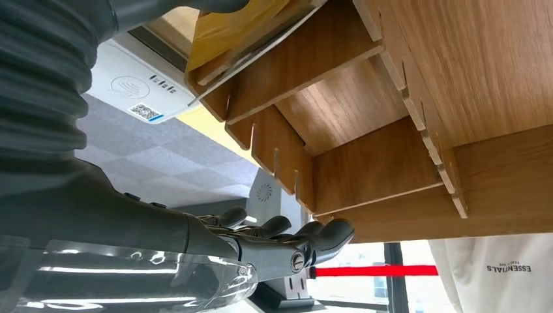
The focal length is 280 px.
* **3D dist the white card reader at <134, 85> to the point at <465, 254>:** 86.8 cm
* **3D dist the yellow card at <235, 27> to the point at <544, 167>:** 18.6 cm
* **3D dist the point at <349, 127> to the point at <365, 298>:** 400.0 cm
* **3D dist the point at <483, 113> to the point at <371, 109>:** 6.5 cm
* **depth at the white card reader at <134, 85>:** 22.4 cm
